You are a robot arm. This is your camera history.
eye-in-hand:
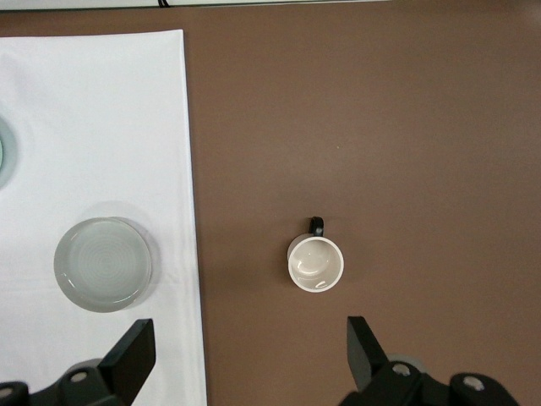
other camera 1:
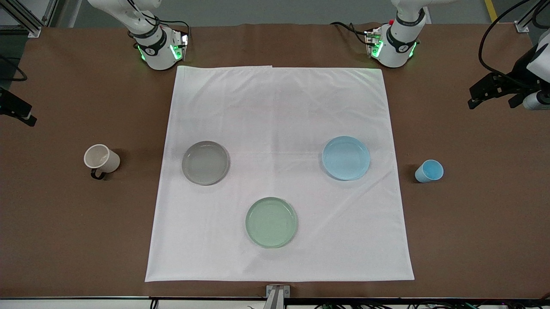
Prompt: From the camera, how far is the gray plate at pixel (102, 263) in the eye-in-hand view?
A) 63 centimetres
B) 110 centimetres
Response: A

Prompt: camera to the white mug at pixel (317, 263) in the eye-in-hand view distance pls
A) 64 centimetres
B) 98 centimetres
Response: A

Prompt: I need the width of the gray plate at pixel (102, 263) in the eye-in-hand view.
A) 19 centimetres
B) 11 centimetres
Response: A

